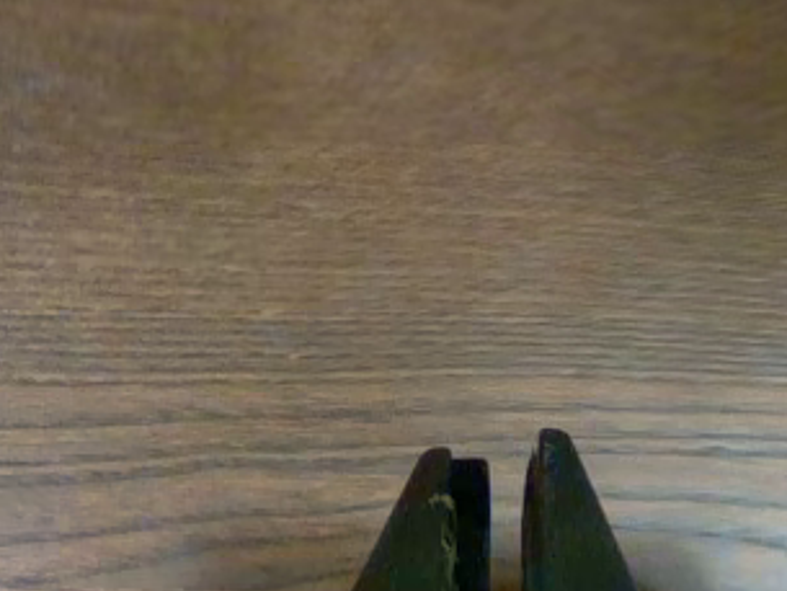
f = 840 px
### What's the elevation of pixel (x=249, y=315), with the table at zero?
0.0 inches.

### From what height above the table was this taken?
6.2 inches.

